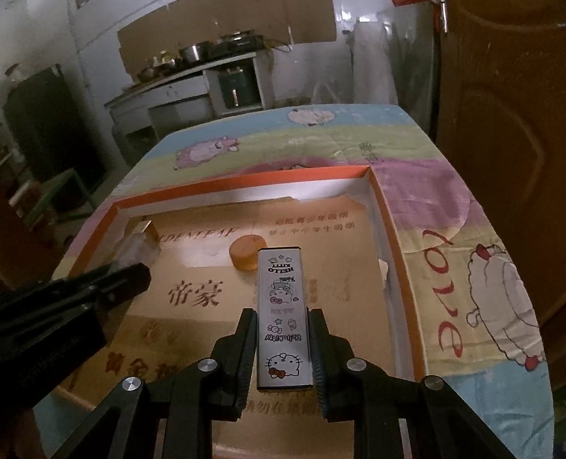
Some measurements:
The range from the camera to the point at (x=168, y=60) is 1609 mm.
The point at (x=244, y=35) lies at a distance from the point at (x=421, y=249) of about 1612 mm.
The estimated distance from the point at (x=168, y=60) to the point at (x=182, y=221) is 2116 mm.
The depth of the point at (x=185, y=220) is 263 mm.
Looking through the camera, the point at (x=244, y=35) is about 1208 mm away.
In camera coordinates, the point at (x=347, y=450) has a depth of 95 mm.
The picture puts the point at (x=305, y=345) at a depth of 107 mm.
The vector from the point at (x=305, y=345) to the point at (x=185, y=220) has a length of 204 mm.
